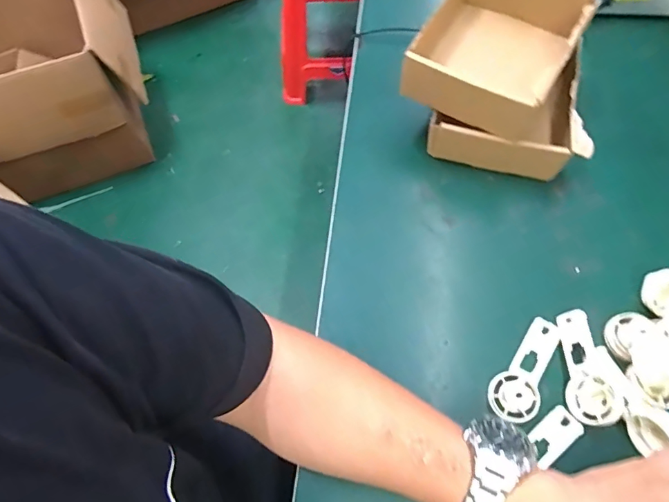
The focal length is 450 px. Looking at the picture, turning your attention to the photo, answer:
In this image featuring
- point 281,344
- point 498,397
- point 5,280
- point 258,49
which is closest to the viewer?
point 5,280

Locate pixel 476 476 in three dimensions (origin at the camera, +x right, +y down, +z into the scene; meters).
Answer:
(0.093, 0.147, 0.293)

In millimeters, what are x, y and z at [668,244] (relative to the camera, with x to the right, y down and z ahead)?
(326, -6, 438)

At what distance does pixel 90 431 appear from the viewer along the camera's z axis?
8.07 inches

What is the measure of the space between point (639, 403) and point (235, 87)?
1.505 meters

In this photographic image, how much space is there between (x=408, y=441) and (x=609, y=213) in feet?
1.049

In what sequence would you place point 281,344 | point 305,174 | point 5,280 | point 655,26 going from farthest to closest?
point 305,174 → point 655,26 → point 281,344 → point 5,280

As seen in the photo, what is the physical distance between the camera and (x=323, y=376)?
1.098ft

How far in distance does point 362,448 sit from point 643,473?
195mm

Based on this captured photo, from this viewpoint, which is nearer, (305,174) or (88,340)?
(88,340)

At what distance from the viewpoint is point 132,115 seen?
3.894 ft

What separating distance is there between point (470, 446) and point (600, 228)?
272mm

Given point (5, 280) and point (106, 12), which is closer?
point (5, 280)

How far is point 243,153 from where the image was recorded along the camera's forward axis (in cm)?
139.4

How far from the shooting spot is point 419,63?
41.9 centimetres

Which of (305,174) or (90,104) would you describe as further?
(305,174)

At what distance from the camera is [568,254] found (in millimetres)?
441

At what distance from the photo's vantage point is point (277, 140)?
4.608 ft

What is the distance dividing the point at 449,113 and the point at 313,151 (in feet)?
3.166

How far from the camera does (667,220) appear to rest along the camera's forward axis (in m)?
0.455

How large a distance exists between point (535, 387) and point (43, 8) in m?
1.616

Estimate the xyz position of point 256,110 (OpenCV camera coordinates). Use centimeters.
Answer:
(-25.8, -46.0, 147.4)

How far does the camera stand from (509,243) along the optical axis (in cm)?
46.0
